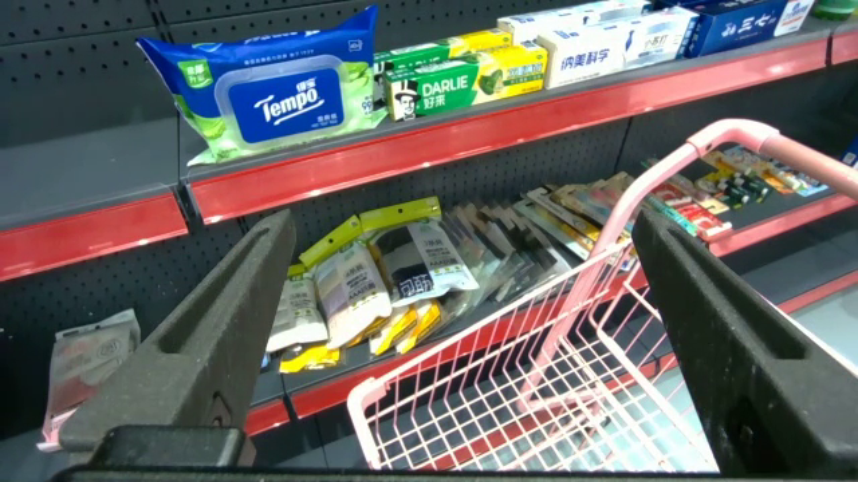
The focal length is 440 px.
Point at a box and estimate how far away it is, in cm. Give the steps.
Pixel: (477, 78)
Opposite edges: (462, 56), (472, 104)
Apparent size = √((472 - 462)² + (104 - 56)²) = 49 px
Actual size ≈ 5.2 cm
Distance from the camera = focal length · actual size / apparent size = 440 · 5.2 / 49 = 46.7 cm
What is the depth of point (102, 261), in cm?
72.2
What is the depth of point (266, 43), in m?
0.366
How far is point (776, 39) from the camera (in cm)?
64.0
